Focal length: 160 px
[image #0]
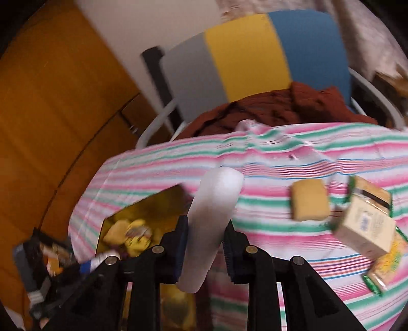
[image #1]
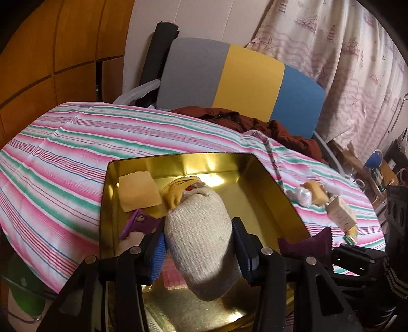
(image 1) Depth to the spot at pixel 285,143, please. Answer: 64.9 cm
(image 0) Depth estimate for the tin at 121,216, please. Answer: 36.4 cm
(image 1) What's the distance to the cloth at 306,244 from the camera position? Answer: 12.7 cm
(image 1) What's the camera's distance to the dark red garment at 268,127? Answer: 81.9 cm
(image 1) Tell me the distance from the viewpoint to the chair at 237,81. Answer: 80.8 cm
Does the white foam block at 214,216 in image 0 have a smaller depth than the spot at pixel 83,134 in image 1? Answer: Yes
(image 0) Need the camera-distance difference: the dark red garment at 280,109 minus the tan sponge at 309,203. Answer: 36.0 cm
